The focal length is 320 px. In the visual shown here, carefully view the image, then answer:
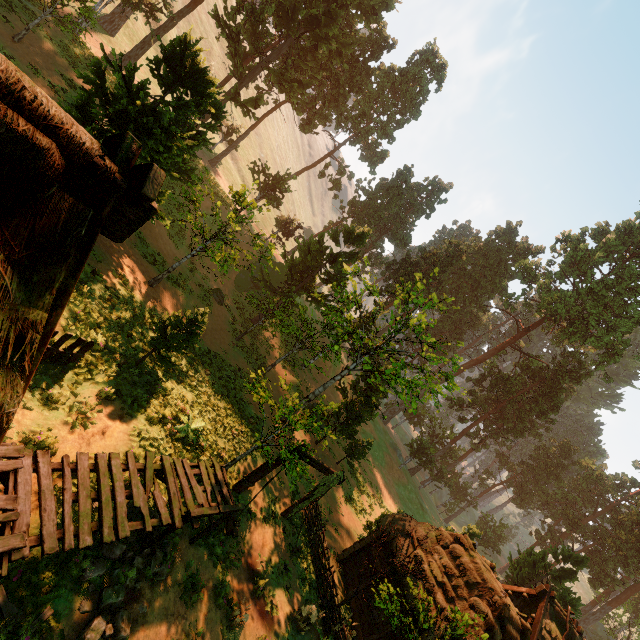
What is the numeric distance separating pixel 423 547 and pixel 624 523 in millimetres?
53120

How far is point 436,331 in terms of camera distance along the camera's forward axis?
197ft

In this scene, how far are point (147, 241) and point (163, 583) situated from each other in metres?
18.7

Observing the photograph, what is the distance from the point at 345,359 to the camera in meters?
55.1

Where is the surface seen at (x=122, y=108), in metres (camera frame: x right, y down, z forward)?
(-5.42, -5.80, 8.78)

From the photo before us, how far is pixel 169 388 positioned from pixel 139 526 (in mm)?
6503

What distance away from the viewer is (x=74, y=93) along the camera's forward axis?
2125 centimetres

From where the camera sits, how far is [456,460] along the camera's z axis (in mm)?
50906

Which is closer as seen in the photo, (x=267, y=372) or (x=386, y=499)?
(x=267, y=372)

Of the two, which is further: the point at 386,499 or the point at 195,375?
the point at 386,499

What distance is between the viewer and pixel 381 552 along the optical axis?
1669 centimetres

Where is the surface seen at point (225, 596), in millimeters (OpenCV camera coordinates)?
(-3006, 8796, 10180)

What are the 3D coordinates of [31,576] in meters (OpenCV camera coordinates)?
(-5.83, 5.19, 6.47)

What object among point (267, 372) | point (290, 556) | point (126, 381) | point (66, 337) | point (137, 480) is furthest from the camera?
point (267, 372)

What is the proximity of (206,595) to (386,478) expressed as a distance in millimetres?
31884

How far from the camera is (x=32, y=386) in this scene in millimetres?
9023

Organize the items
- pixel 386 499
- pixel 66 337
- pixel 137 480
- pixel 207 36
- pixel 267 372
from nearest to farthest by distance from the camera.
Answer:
1. pixel 137 480
2. pixel 66 337
3. pixel 267 372
4. pixel 386 499
5. pixel 207 36

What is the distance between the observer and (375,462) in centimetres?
3803

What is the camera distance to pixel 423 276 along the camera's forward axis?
49812 millimetres

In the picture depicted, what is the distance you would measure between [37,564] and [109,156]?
854 cm

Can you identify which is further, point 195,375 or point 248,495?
point 195,375

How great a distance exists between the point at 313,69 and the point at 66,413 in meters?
37.1

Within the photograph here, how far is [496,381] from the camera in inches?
1773
